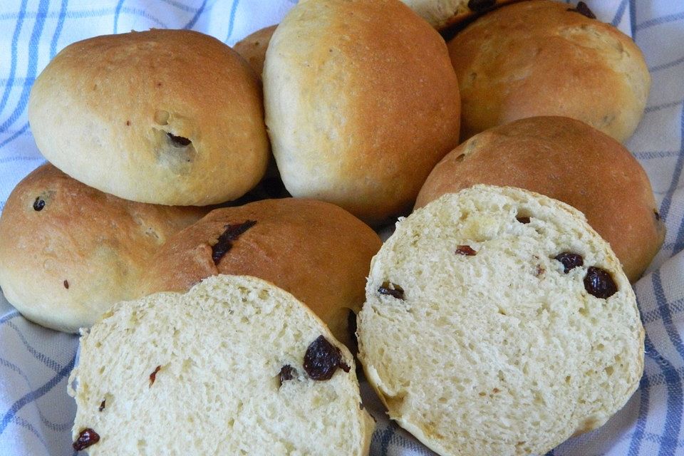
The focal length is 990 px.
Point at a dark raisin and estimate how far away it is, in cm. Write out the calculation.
Position in the image: (323, 359)
Endpoints: (311, 343), (333, 373)
Size in pixels = sqrt((333 - 311)^2 + (373 - 343)^2) = 37 px
Real size ≈ 1.1 cm
Distance = focal length * real size / size in pixels = 990 * 1.1 / 37 = 29.4 cm
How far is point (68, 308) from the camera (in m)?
0.371
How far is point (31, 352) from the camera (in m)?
0.367
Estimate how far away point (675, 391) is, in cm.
31.8
